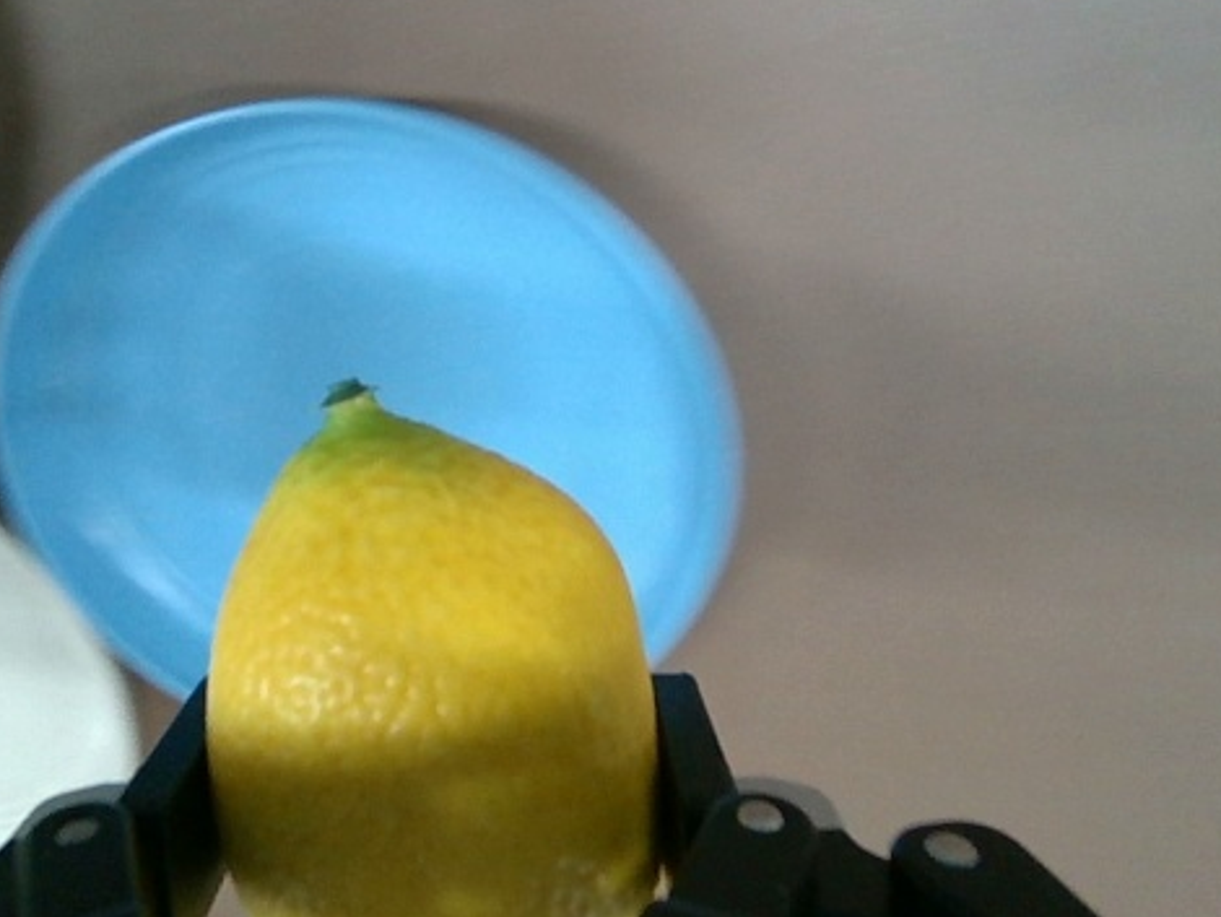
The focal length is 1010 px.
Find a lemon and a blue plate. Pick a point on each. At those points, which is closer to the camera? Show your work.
Lemon: at (432, 689), depth ≈ 11.3 cm
Blue plate: at (268, 250), depth ≈ 25.9 cm
Compare the depths: 11.3 < 25.9
Closer: lemon
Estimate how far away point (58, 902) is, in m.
0.10
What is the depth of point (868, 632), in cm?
29.4
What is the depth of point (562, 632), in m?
0.12
